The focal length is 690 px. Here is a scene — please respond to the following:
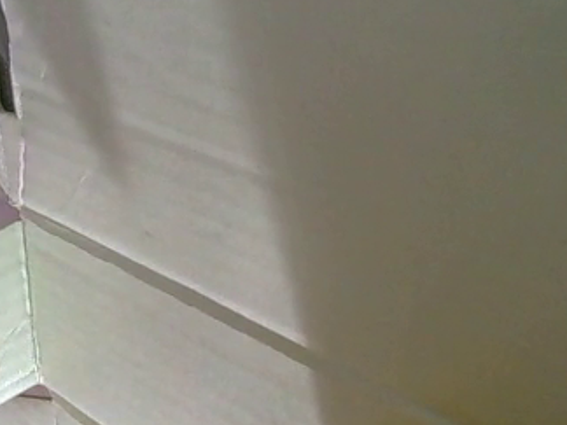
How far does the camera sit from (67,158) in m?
0.10

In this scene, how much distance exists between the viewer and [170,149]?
91 millimetres

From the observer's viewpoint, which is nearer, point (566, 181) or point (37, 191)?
point (566, 181)

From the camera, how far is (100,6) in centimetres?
9.0

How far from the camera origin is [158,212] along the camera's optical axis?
0.316ft

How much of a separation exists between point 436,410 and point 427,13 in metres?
0.04

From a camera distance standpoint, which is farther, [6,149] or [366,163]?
[6,149]

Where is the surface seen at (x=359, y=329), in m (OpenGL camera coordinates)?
(0.009, -0.014, -0.082)

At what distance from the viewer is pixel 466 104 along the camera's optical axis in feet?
0.22

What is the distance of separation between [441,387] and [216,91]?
1.71 inches

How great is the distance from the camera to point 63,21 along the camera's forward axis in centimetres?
9.6

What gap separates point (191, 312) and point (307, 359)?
2.0cm

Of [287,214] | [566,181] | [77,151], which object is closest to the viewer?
[566,181]

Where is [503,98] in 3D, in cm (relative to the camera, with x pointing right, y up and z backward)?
(2.0, 1.0, -6.4)

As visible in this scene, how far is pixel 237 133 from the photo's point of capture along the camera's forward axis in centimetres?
8.3

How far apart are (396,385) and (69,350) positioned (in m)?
0.07

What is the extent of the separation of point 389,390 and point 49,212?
0.06m

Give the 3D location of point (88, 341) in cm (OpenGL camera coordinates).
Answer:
(-3.4, -2.3, -11.8)

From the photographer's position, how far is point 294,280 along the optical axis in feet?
0.28

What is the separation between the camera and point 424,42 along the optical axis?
0.07m

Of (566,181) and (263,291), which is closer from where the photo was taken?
(566,181)

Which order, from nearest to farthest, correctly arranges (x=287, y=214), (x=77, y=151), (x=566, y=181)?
(x=566, y=181) → (x=287, y=214) → (x=77, y=151)
